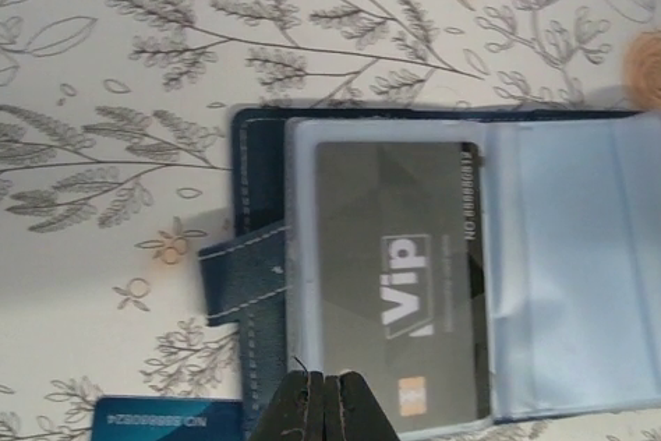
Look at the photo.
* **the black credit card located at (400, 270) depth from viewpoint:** 17.8 centimetres
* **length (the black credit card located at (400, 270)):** 8.4 centimetres
